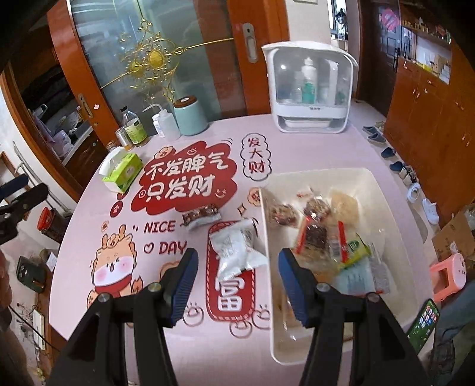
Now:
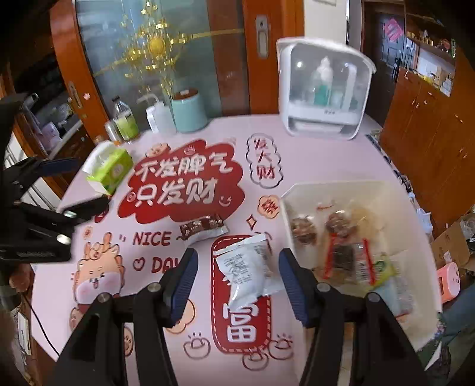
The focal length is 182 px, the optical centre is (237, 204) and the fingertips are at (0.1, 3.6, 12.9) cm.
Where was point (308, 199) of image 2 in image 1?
[289, 188]
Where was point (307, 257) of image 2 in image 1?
[286, 237]
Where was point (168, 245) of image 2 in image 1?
[173, 231]
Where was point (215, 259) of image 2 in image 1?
[210, 240]
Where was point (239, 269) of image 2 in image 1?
[226, 246]
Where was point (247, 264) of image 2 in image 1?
[232, 242]
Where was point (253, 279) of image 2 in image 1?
[238, 254]
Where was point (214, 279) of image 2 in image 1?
[209, 257]
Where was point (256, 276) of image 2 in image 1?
[240, 252]
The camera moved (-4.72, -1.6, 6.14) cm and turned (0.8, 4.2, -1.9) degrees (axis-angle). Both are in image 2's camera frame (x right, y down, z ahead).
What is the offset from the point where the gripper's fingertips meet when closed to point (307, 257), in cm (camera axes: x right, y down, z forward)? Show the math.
Match in image 1: (286, 237)
Lens distortion: too large to triangulate
Estimated depth ≈ 28.1 cm
Right of the camera ≈ 11.7 cm
Down from the camera ≈ 8.9 cm
From the fingertips = (right, down, depth) - fingertips = (11.7, 8.9, 28.1) - (0.1, 3.6, 12.9) = (11.6, 5.3, 15.2) cm
Between the fingers? no
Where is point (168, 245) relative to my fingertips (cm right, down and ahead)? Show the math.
Match in image 1: (173, 231)
Lens distortion: too large to triangulate
Estimated depth ≈ 32.5 cm
Right of the camera ≈ -13.3 cm
Down from the camera ≈ 7.9 cm
From the fingertips = (right, down, depth) - fingertips = (-13.3, 7.9, 32.5) - (0.1, 3.6, 12.9) = (-13.4, 4.3, 19.6) cm
Between the fingers? no
